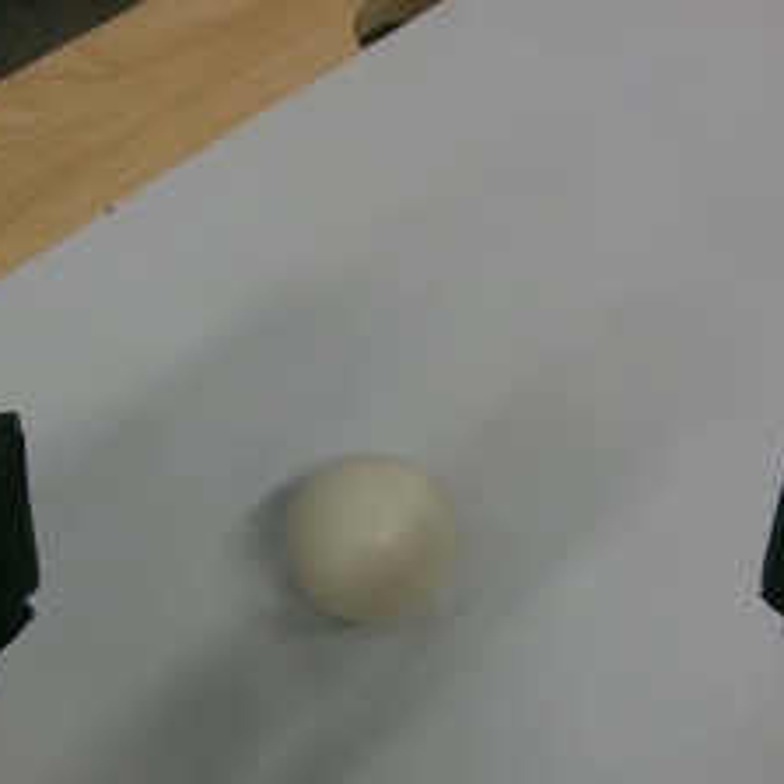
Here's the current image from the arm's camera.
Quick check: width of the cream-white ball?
0.038 metres.
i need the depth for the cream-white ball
0.168 metres.
